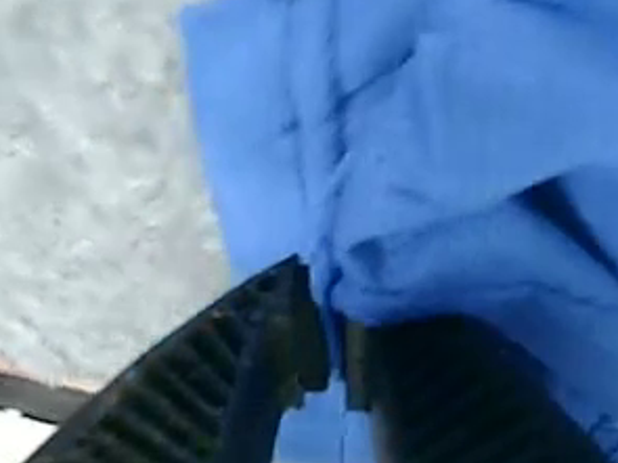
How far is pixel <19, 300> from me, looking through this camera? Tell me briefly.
The estimated depth of pixel <19, 300> from the camera is 18.5 centimeters.
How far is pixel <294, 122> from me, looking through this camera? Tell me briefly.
The estimated depth of pixel <294, 122> from the camera is 11.9 centimeters.
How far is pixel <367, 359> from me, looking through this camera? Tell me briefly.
The estimated depth of pixel <367, 359> from the camera is 12.2 centimeters.
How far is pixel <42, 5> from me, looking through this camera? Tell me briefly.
The estimated depth of pixel <42, 5> from the camera is 12.4 centimeters.
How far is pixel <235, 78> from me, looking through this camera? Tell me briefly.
The estimated depth of pixel <235, 78> from the camera is 11.8 centimeters.
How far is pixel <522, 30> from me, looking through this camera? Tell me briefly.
The estimated depth of pixel <522, 30> from the camera is 9.8 centimeters.
